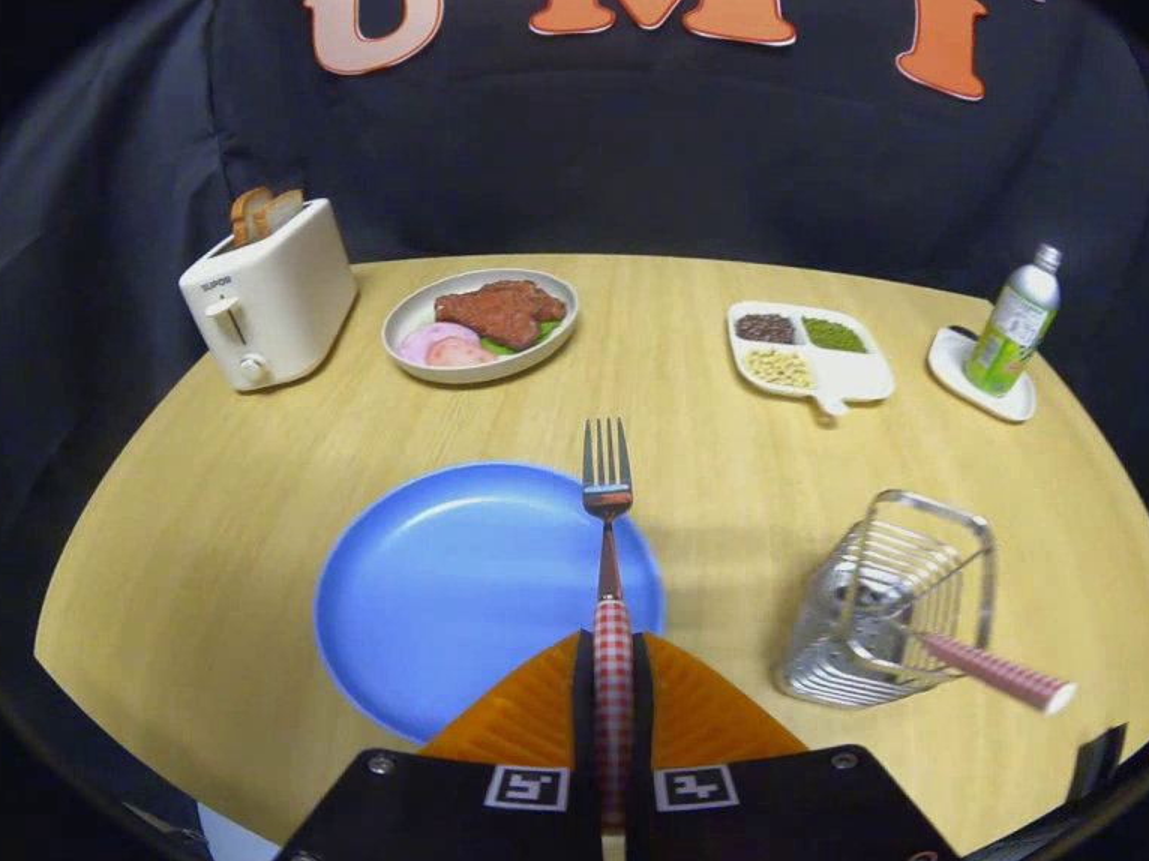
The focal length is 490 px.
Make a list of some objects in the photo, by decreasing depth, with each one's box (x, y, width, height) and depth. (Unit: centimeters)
white bowl: [381, 268, 198, 116]; 48.3 cm
white divided plate: [928, 327, 108, 96]; 44.4 cm
white divided plate: [726, 302, 168, 112]; 39.7 cm
white toaster: [178, 198, 179, 194]; 35.4 cm
blue plate: [315, 464, 349, 278]; 26.9 cm
metal wire basket: [776, 490, 220, 218]; 24.5 cm
red checkered handle utensil: [592, 598, 42, 232]; 12.6 cm

